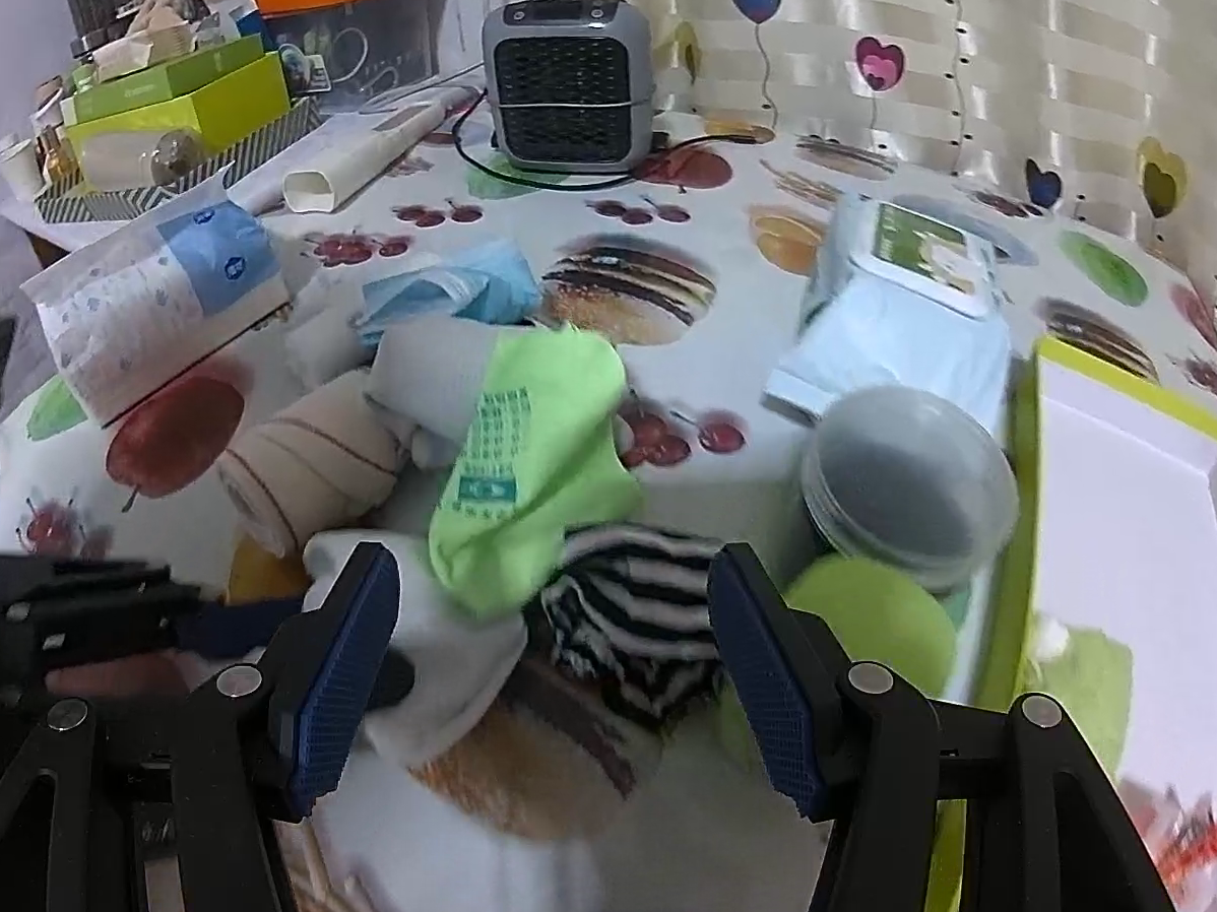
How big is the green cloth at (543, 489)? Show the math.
True span ≈ 9.0 cm
Opposite edges: (498, 614), (600, 335)
Apparent span = √((600 - 498)² + (614 - 335)²) = 297 px
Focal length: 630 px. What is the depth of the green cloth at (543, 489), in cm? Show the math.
Depth = focal length × true span / apparent span = 630 × 9.0 / 297 = 19.1 cm
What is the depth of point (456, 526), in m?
0.183
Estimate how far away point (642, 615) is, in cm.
15.9
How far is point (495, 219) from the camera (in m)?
0.404
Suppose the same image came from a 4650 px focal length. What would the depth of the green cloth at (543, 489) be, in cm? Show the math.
Depth = focal length × true span / apparent span = 4650 × 9.0 / 297 = 140.9 cm
